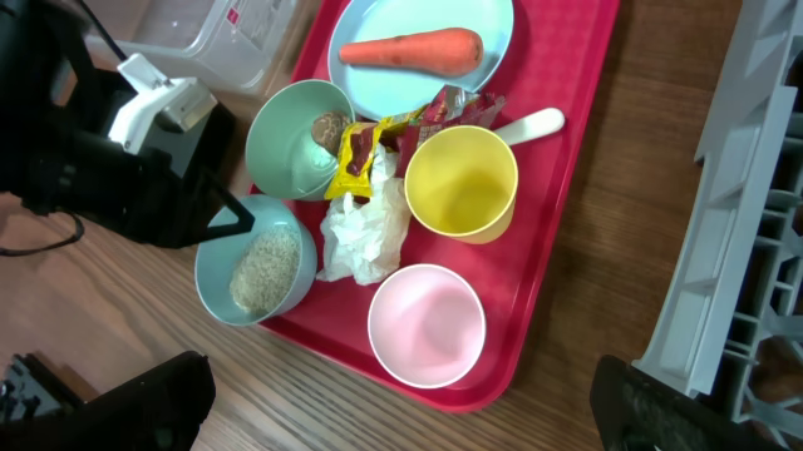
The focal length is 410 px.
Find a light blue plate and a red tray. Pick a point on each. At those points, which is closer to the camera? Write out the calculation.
Light blue plate: pixel (385, 92), depth ≈ 40.5 cm
Red tray: pixel (547, 74), depth ≈ 35.3 cm
Compare the depths: 35.3 < 40.5
Answer: red tray
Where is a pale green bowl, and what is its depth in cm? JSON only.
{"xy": [291, 164], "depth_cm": 42.7}
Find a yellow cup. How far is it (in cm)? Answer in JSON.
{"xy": [461, 177], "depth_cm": 32.3}
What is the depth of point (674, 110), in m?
0.313
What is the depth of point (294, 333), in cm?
37.3
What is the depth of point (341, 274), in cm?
35.3
